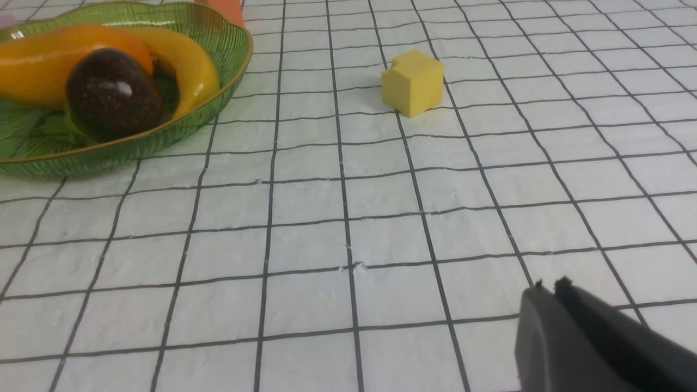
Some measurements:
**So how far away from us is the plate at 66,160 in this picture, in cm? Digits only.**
31.7

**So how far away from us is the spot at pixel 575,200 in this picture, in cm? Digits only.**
32.2

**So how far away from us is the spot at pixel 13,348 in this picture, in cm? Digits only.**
25.5

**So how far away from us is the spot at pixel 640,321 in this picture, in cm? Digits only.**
25.6

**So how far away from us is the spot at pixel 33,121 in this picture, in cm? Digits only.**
40.5

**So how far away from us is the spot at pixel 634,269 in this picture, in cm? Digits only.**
28.0

